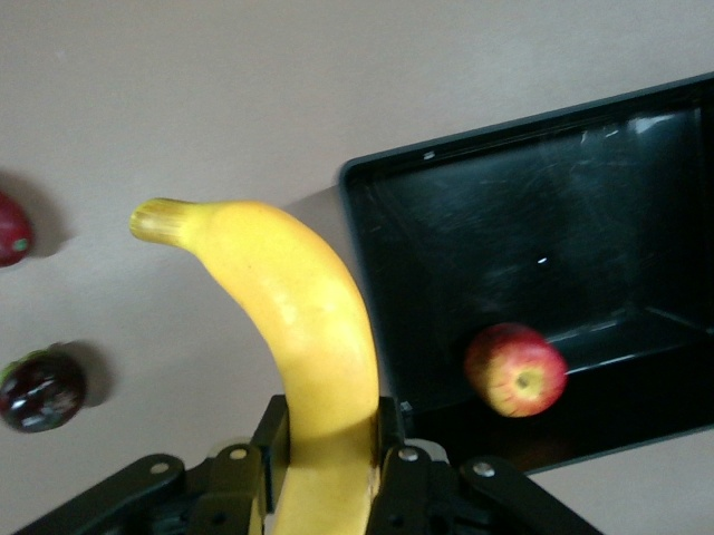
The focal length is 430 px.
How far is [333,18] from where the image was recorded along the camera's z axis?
13.13 inches

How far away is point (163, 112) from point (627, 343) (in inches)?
17.87

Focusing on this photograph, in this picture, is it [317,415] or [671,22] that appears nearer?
[317,415]

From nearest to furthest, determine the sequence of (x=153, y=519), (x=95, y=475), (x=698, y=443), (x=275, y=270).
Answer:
(x=153, y=519)
(x=275, y=270)
(x=95, y=475)
(x=698, y=443)

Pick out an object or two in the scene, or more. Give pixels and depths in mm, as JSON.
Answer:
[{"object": "yellow banana", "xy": [302, 323], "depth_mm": 137}, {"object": "plain pinkish-red fruit", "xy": [12, 229], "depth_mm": 317}, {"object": "dark round fruit", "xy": [41, 390], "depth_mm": 330}, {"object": "box", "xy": [502, 127], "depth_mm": 253}]

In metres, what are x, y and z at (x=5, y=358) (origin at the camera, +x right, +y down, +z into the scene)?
(-0.308, 0.075, 0.372)

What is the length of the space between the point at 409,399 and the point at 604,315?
194mm

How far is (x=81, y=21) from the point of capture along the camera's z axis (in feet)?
1.063

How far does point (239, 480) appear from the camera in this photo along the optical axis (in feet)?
0.341

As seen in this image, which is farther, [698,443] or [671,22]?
[698,443]

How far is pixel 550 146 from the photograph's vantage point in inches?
14.21

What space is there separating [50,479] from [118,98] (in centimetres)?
34.8

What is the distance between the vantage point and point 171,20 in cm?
32.7

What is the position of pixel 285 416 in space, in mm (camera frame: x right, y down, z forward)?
(-26, 49, 146)

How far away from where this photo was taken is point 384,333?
0.385m

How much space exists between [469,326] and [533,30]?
0.250 metres

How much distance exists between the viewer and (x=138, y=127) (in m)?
0.341

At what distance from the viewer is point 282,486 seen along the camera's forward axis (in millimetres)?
149
